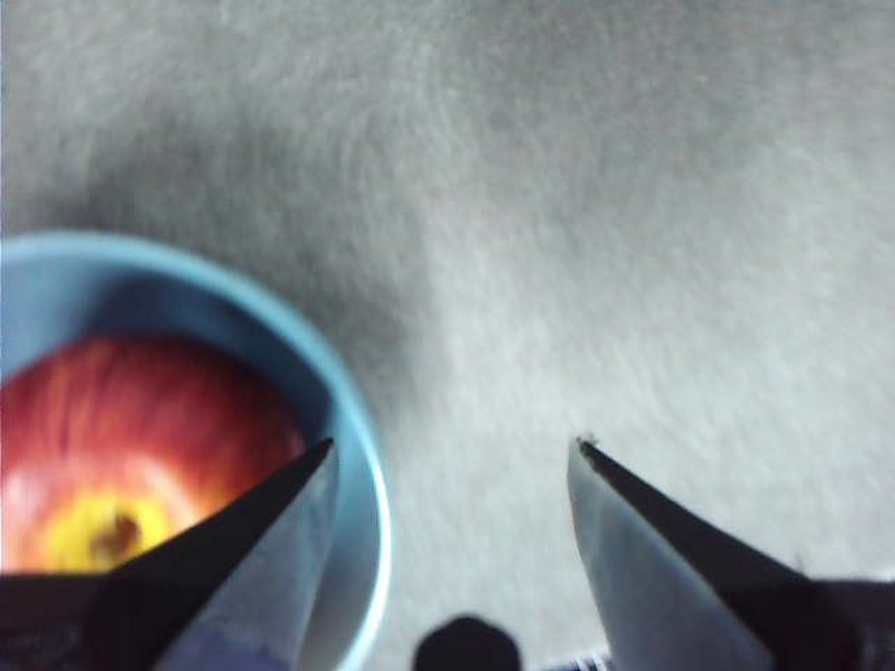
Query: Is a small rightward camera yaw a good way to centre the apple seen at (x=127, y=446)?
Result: No.
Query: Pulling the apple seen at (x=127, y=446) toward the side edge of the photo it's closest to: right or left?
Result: Left.
